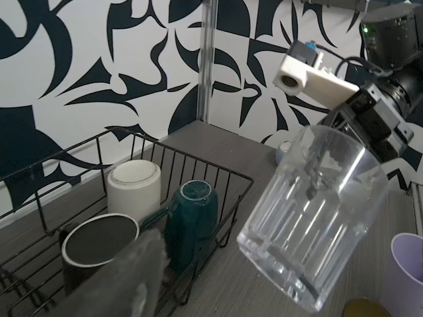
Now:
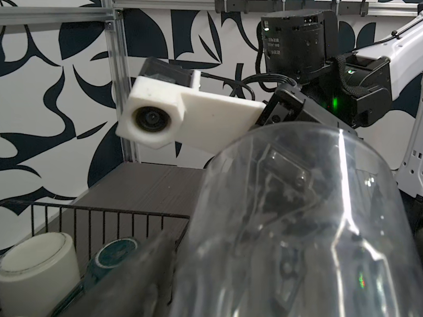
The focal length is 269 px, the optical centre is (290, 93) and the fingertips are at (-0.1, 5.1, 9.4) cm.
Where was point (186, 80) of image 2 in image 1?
[312, 61]
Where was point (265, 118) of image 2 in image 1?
[353, 100]
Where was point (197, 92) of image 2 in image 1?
[316, 72]
